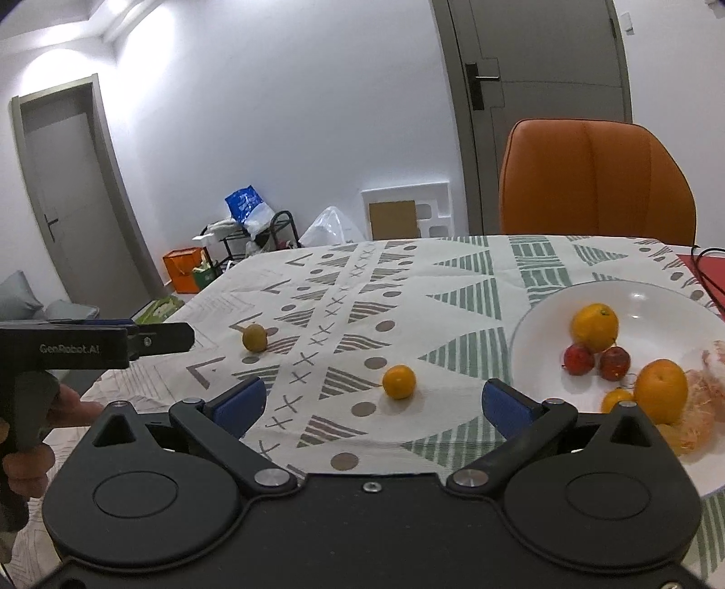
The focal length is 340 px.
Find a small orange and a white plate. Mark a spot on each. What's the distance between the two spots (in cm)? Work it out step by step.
Small orange: at (399, 382), depth ≈ 23.4 cm
White plate: at (539, 317), depth ≈ 23.4 cm
Difference across the image ≈ 11.6 cm
Depth difference = 23.4 − 23.4 = 0.0 cm
Distance = √(difference across the image² + depth difference²) = √(11.6² + 0.0²) = 11.6 cm
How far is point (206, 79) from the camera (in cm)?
157.4
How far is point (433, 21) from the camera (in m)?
1.138
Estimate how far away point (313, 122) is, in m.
1.586
